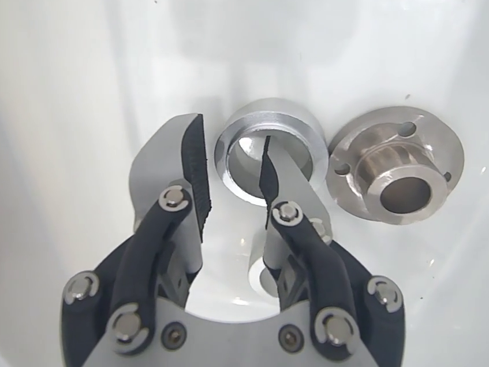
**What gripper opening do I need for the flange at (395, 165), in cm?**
5.7 cm

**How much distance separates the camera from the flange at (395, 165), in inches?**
4.1 in

